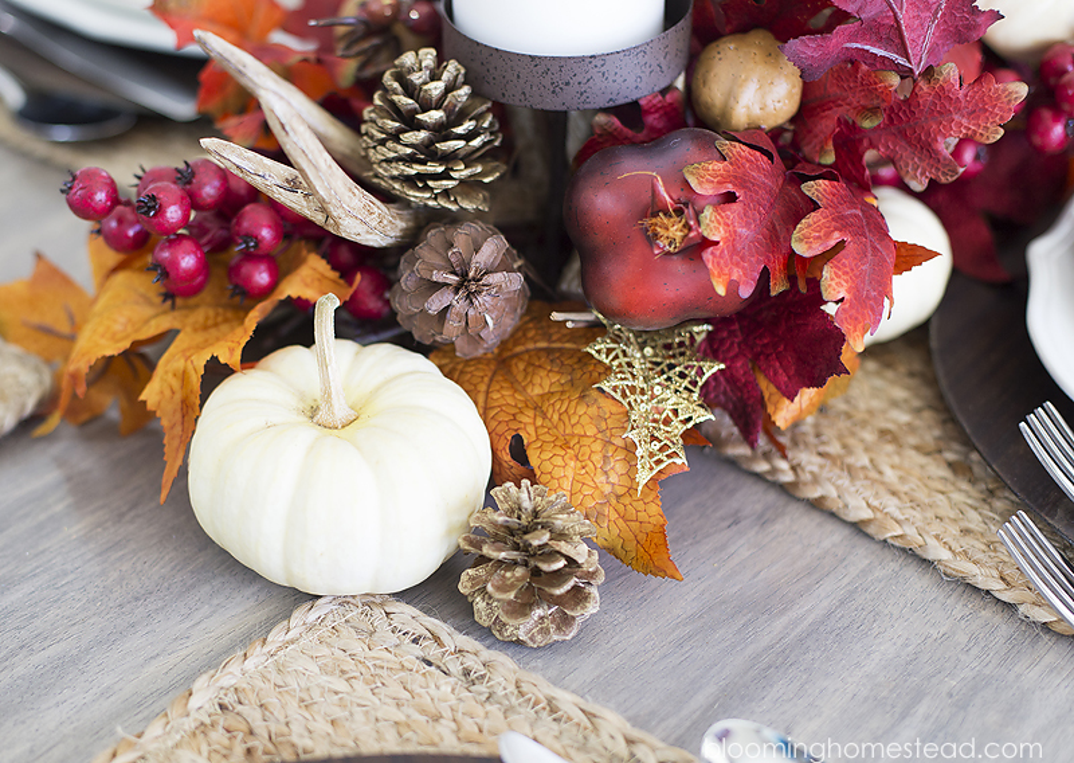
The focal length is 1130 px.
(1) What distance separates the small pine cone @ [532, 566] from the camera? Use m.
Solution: The distance between the lens and the small pine cone @ [532, 566] is 0.332 meters.
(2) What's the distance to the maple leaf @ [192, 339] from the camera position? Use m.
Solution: From the lens, the maple leaf @ [192, 339] is about 0.382 meters away.
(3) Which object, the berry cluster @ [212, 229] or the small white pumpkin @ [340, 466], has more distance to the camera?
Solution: From the camera's viewpoint, the farther of the berry cluster @ [212, 229] and the small white pumpkin @ [340, 466] is the berry cluster.
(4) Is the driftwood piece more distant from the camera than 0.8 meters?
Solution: No.
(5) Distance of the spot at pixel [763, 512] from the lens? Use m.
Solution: The spot at pixel [763, 512] has a depth from the camera of 0.384 meters.
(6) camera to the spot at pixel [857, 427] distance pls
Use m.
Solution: The scene depth at the spot at pixel [857, 427] is 0.409 meters.
